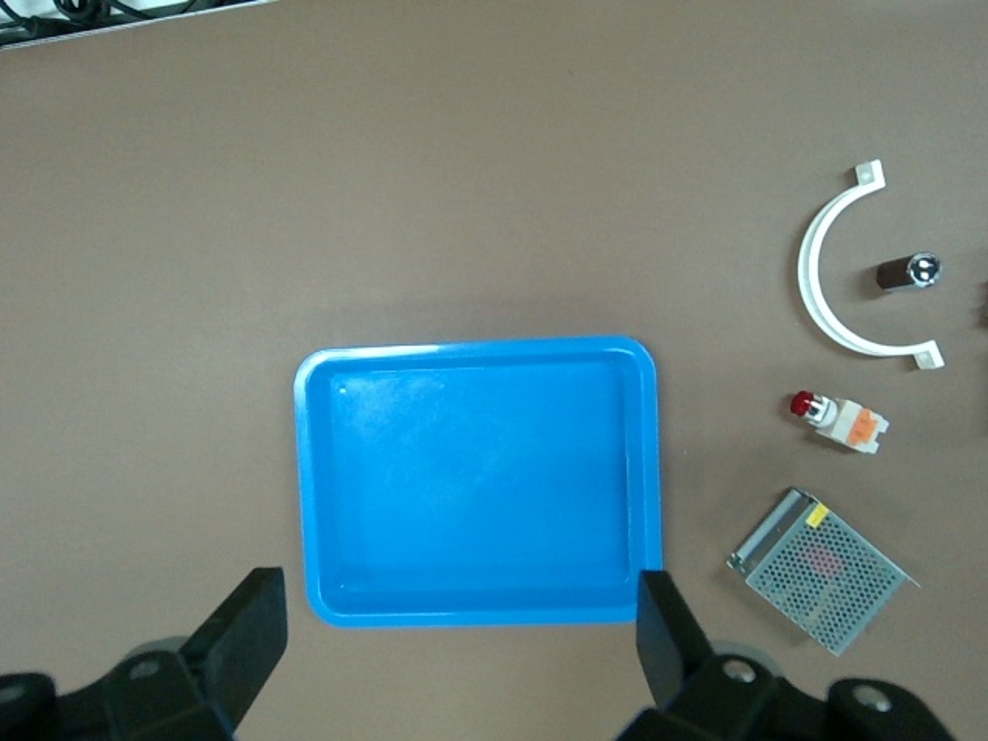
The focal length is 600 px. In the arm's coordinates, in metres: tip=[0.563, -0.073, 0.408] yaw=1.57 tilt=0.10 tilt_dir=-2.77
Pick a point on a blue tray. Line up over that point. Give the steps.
Blue tray: pixel (479, 477)
Where the gripper would land: (504, 442)
Offset right in the picture ≈ -0.025 m
Offset up in the picture ≈ -0.034 m
Picture right, in the arm's axes = (cos(yaw), sin(yaw)) = (cos(1.57), sin(1.57)) = (0.001, 1.000)
Picture up, in the arm's axes = (-sin(yaw), cos(yaw)) = (-1.000, 0.001)
Move = offset right × picture right + offset up × picture up = -0.025 × (0.001, 1.000) + (-0.034) × (-1.000, 0.001) = (0.034, -0.025) m
New position = tip + move = (0.563, -0.073) + (0.034, -0.025) = (0.597, -0.098) m
Distance to move = √(0.034² + (-0.025)²) = 0.042 m
Lined up to begin with (within 0.02 m)? 0.042 ≥ 0.02, so no
